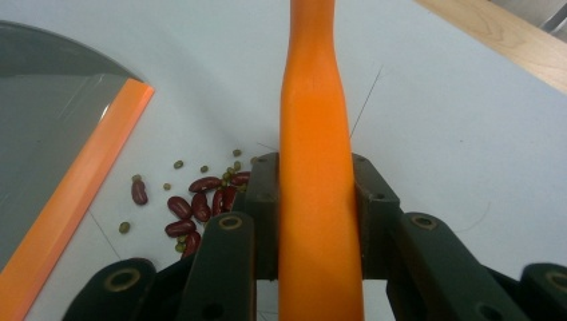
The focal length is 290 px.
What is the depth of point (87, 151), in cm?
16.6
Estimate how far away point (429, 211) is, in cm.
16.8
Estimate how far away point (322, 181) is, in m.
0.087
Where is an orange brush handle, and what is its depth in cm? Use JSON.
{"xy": [320, 277], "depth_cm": 7.3}
